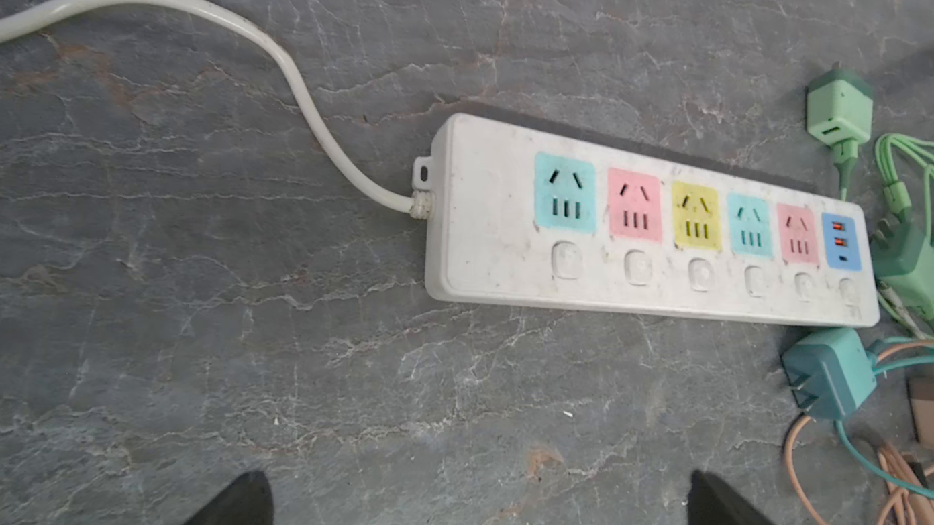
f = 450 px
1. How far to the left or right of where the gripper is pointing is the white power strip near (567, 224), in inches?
Right 1.6 inches.
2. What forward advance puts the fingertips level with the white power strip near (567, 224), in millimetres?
About 131 millimetres.
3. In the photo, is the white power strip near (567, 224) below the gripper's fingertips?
No.
